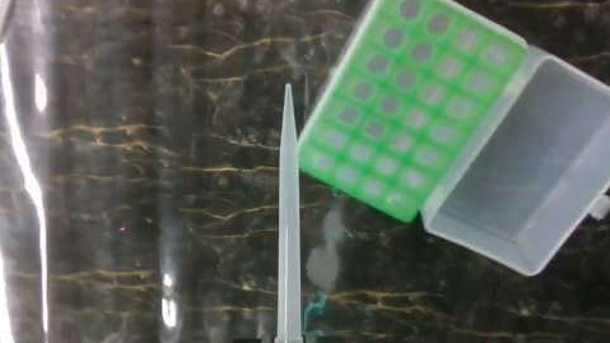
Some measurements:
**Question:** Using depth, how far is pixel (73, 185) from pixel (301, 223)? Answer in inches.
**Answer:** 8.3 in.

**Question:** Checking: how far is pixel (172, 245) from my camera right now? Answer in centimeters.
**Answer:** 53.8 cm.

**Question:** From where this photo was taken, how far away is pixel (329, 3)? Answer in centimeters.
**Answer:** 44.4 cm.

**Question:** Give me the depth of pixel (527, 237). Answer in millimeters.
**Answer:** 409 mm.

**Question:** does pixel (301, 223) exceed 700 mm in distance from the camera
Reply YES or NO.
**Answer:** NO.

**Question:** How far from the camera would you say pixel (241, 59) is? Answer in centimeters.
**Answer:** 46.6 cm.

